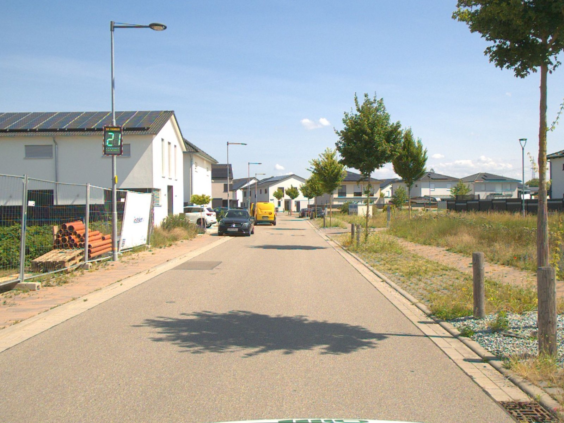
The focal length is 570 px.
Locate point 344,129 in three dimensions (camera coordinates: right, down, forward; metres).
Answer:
(2.45, -3.06, 22.14)

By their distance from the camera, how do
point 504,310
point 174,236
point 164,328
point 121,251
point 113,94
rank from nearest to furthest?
point 164,328 → point 504,310 → point 113,94 → point 121,251 → point 174,236

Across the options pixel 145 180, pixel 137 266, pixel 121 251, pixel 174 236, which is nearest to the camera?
pixel 137 266

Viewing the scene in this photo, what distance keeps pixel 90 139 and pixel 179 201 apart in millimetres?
9099

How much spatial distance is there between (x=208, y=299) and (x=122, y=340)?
10.0ft

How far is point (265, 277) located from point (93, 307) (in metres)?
4.70

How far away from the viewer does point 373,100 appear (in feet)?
72.5

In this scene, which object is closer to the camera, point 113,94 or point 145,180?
point 113,94

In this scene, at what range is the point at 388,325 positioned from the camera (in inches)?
295

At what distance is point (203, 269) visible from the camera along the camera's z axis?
564 inches

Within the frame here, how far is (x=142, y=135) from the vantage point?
32924 mm

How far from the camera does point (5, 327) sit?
23.6 ft

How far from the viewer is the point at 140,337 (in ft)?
22.5

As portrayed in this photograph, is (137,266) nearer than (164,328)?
No

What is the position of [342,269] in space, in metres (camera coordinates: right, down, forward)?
(1.56, 1.42, 14.58)

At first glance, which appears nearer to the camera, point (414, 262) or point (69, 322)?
point (69, 322)

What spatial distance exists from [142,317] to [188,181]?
132 ft

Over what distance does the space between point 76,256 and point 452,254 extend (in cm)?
1072

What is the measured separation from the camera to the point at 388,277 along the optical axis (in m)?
12.6

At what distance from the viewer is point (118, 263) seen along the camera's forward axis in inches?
601

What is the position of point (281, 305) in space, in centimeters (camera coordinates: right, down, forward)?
(-1, 143, 904)

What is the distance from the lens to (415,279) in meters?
11.9

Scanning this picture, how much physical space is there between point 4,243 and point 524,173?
30.7 meters
